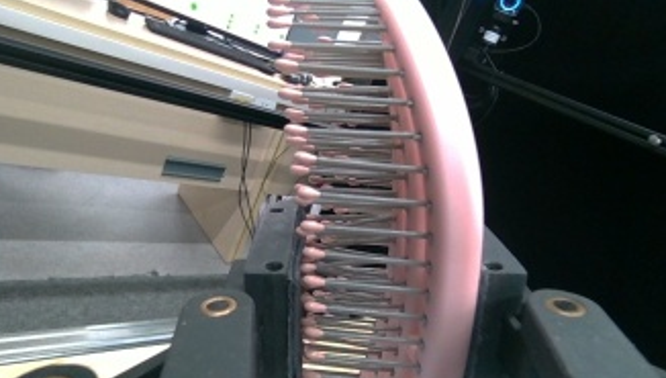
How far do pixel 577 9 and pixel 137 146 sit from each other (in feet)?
4.25

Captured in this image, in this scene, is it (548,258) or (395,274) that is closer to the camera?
(395,274)

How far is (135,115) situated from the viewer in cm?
128.1

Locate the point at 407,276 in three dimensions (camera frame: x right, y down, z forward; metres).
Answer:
(0.014, 0.017, 0.084)

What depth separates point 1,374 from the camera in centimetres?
34.0

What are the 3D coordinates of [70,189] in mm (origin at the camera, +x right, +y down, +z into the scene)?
(-1062, 0, 1749)

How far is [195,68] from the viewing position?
126.3cm

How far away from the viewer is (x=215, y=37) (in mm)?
1596

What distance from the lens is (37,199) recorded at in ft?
5.24

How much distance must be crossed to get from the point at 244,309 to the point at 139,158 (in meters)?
1.41

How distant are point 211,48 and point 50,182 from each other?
2.944 feet

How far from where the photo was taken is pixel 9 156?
1.15m

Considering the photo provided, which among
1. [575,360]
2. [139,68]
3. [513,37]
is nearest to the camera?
[575,360]

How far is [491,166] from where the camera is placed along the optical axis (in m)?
1.36

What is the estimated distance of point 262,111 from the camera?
1110mm

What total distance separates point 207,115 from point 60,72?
1.959ft

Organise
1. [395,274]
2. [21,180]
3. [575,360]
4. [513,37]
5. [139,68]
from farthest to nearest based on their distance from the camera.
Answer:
1. [21,180]
2. [513,37]
3. [139,68]
4. [395,274]
5. [575,360]

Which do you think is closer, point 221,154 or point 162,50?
point 162,50

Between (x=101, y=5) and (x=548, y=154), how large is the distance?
1382 millimetres

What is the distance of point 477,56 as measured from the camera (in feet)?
4.54

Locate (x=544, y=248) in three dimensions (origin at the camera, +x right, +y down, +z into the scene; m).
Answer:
(0.571, 0.161, 1.211)

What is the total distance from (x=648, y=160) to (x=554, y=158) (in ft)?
0.71

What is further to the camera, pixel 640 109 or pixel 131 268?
pixel 131 268
